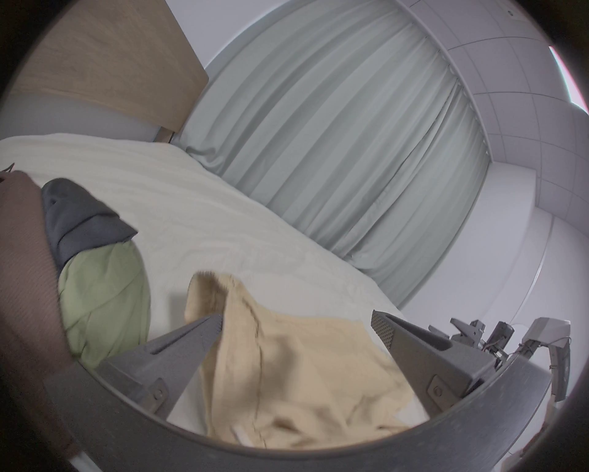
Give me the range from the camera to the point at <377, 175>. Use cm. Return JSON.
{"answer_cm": 107.7}
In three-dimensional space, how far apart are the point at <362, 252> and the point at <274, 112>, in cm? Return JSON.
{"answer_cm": 123.8}
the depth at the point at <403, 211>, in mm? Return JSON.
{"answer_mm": 1212}
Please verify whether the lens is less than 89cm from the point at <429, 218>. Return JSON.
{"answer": false}
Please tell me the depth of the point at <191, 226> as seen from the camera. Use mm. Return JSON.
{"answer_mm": 299}
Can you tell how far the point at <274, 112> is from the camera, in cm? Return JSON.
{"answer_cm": 80.6}
